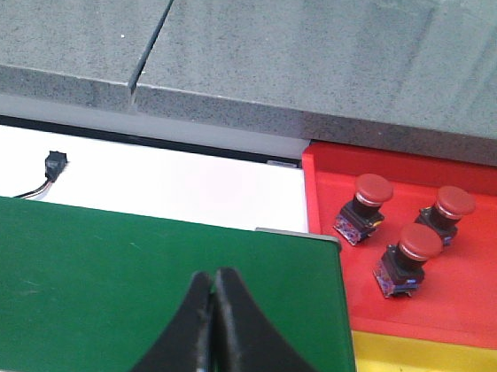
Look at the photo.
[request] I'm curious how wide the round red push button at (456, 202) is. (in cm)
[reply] Approx. 3.6 cm
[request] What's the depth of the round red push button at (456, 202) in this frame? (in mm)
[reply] Approx. 434 mm
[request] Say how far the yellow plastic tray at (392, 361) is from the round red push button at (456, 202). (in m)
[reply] Approx. 0.168 m
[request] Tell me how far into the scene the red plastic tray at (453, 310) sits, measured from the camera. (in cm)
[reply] Approx. 43.2 cm
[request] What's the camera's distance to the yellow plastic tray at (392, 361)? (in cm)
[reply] Approx. 38.6 cm
